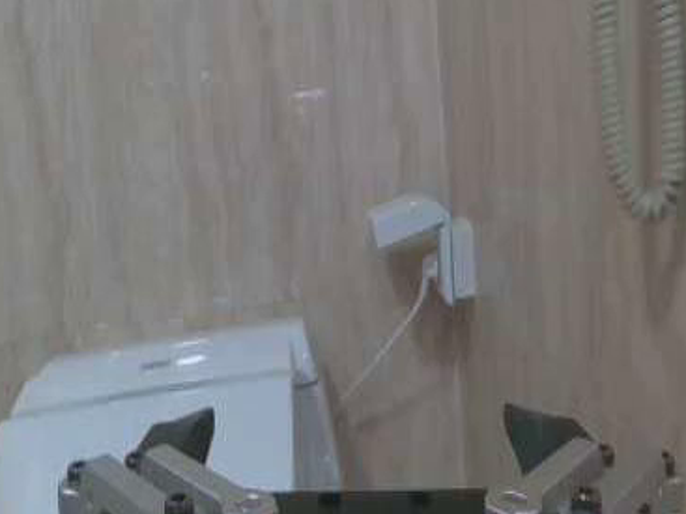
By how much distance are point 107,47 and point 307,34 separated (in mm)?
318

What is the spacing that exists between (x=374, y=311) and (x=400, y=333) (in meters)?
0.05

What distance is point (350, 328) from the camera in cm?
101.6

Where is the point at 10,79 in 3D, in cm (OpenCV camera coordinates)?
(-52.4, -21.0, 93.8)

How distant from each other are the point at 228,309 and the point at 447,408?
39.4cm

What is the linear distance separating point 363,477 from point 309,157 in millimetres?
420

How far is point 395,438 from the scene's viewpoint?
103.8cm

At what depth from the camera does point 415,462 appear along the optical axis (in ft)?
3.45

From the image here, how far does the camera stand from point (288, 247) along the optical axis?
99.7 cm

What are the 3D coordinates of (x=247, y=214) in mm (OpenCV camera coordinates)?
(-154, -53, 987)

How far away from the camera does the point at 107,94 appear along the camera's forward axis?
95.1cm

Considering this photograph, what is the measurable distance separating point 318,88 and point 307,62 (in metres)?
0.04

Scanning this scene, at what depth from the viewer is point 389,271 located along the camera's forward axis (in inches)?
39.97

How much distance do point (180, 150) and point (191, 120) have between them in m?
0.04

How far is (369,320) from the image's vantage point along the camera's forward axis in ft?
3.34

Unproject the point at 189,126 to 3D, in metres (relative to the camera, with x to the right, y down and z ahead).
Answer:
(-0.245, -0.158, 0.967)

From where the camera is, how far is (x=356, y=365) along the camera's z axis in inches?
40.19

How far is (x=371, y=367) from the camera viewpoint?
102.0 cm
